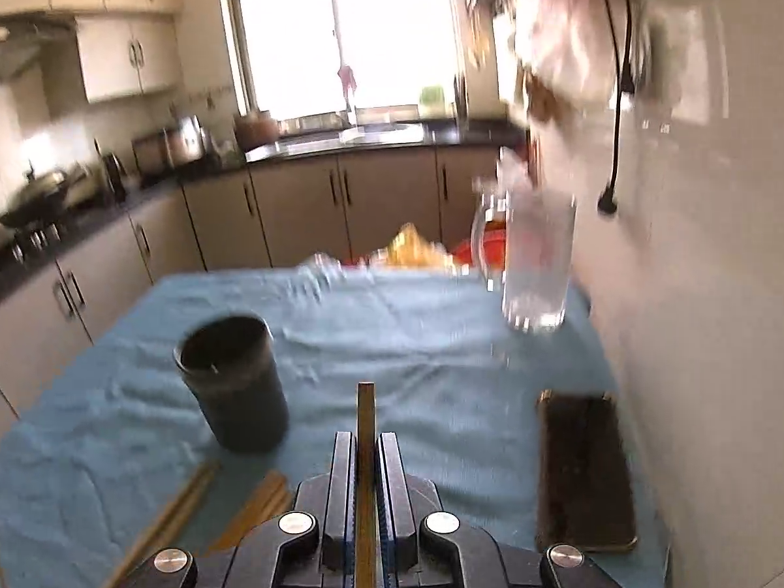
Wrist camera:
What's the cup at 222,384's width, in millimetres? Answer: approx. 72 mm
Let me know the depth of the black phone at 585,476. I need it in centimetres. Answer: approx. 26.9 cm
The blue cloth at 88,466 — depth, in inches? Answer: approx. 13.3 in
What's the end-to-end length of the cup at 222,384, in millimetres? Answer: approx. 121 mm
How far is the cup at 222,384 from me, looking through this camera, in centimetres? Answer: approx. 29.4 cm
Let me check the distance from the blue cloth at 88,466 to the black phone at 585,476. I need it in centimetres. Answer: approx. 47.0 cm
